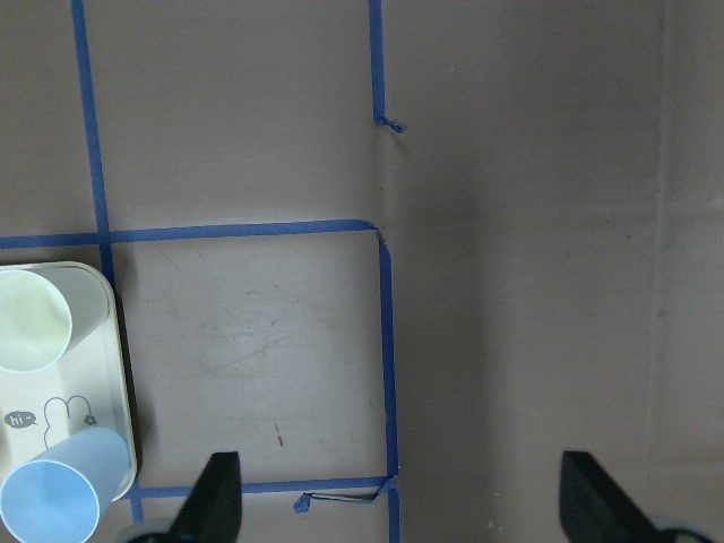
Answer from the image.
Centering the tool tip on the cup at (x=57, y=497) calls for a sideways translation of 0.28 metres left.
For the jaws to point directly at the cup at (x=57, y=497), the camera frame direction is down.
Depth-wise, along the approach, the cup at (x=57, y=497) lies in front of the fingers by 0.26 metres.
